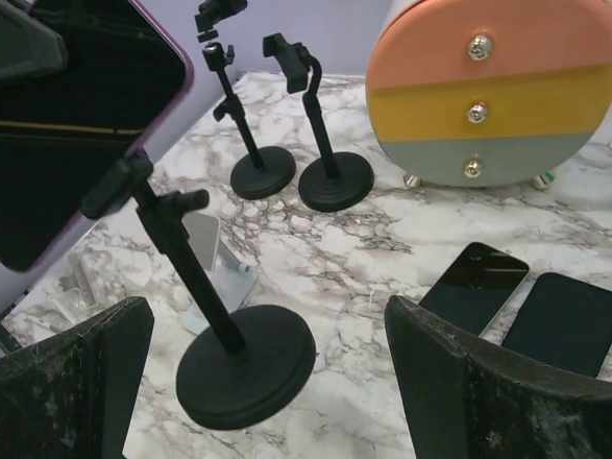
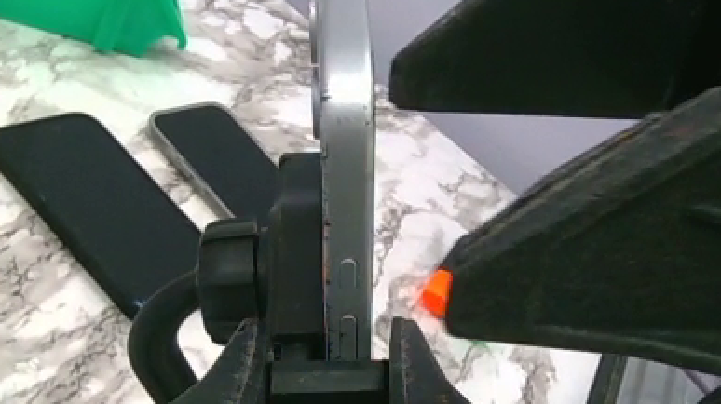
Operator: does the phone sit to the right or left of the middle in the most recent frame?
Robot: left
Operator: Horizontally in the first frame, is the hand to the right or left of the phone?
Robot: left
